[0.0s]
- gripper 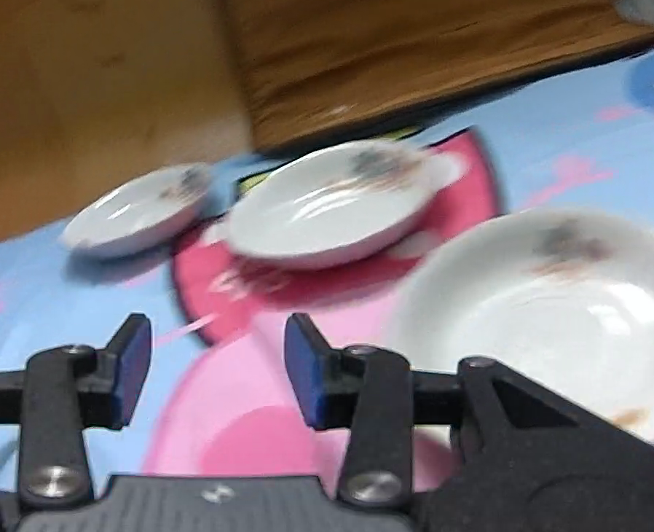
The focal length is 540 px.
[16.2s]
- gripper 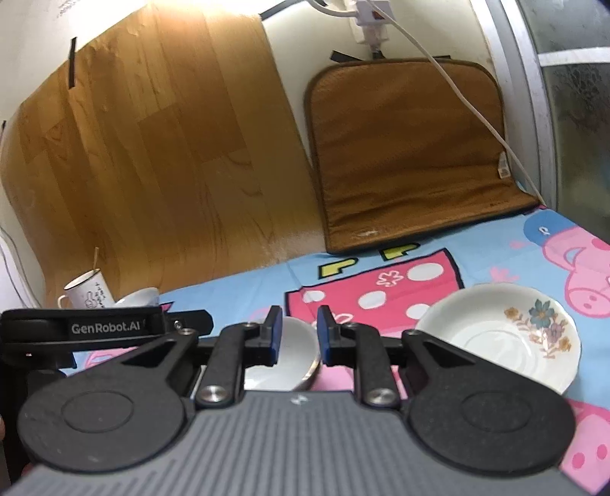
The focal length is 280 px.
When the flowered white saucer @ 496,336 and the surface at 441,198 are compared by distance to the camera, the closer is the flowered white saucer @ 496,336.
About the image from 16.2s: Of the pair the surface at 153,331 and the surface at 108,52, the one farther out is the surface at 108,52.
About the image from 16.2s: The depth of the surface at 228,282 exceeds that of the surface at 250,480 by 40.3 centimetres.
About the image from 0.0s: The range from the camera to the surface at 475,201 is 26.5 centimetres.
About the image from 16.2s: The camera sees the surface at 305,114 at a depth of 41.6 centimetres.
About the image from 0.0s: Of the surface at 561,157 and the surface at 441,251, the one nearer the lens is the surface at 441,251.
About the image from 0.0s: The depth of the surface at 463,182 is 28.4 centimetres.
